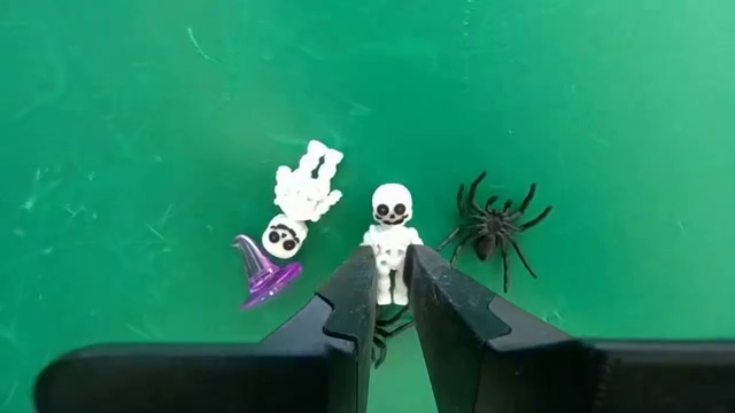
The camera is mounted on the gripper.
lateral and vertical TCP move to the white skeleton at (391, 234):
Left by 0.3 centimeters / up by 1.0 centimeters
